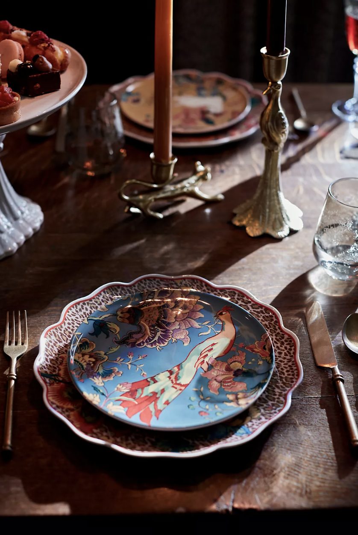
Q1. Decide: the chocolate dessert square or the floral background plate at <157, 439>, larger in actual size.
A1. The floral background plate

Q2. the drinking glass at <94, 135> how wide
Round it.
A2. Around 0.08 meters

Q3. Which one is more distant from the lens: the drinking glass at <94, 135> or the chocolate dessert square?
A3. The drinking glass

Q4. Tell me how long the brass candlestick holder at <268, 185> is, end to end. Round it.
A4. Around 0.23 meters

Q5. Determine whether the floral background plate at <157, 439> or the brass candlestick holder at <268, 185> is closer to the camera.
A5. The floral background plate

